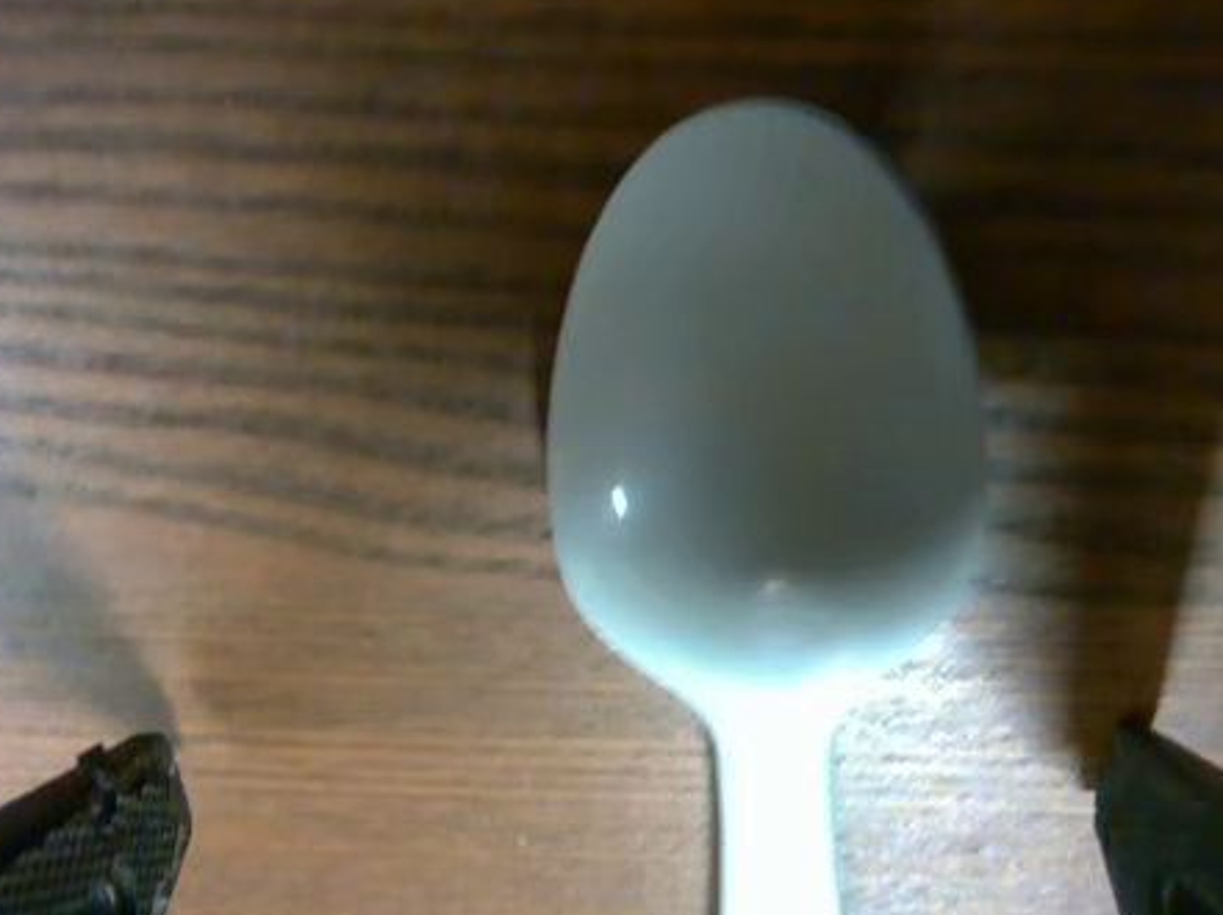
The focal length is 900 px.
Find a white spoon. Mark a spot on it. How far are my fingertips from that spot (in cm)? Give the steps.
Where the fingertips would meet: pixel (614, 785), depth: about 9.5 cm
White spoon: pixel (769, 489), depth: about 6.5 cm
Forward = object depth - fingertip depth = 6.5 - 9.5 = -3.0 cm
Right of the fingertips: about 1.1 cm
Down from the fingertips: about -3.2 cm
Total distance = sqrt(forward^2 + right^2 + down^2) = sqrt((-3.0)^2 + 1.1^2 + (-3.2)^2) = 4.5 cm
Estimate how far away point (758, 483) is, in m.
0.065
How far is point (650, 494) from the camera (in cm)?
6.7
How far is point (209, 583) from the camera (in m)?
0.085
